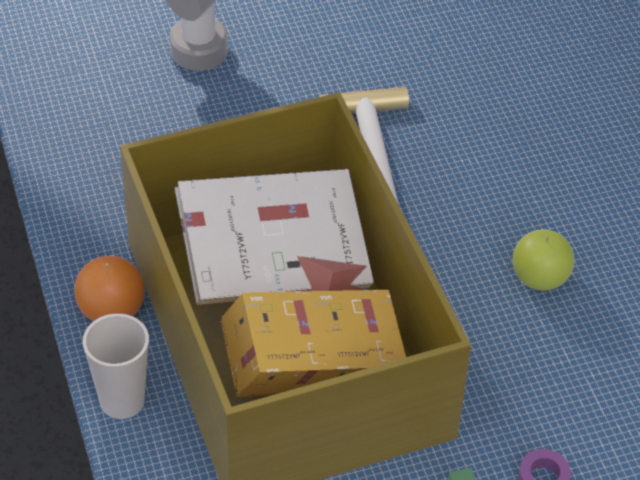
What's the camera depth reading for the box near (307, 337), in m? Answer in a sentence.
The distance from the camera to the box near (307, 337) is 1.83 metres.
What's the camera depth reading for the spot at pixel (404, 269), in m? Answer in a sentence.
The distance from the camera to the spot at pixel (404, 269) is 1.93 metres.
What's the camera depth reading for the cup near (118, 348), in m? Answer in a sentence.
The distance from the camera to the cup near (118, 348) is 1.92 metres.
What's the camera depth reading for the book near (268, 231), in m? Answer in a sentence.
The distance from the camera to the book near (268, 231) is 1.93 metres.
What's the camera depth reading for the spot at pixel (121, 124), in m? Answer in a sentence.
The distance from the camera to the spot at pixel (121, 124) is 2.22 metres.
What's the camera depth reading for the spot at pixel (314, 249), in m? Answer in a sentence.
The distance from the camera to the spot at pixel (314, 249) is 1.94 metres.
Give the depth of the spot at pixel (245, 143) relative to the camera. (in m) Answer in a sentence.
Along the camera's viewing axis, the spot at pixel (245, 143) is 2.02 metres out.
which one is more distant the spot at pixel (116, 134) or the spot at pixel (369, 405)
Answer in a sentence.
From the camera's viewpoint, the farther of the spot at pixel (116, 134) and the spot at pixel (369, 405) is the spot at pixel (116, 134).
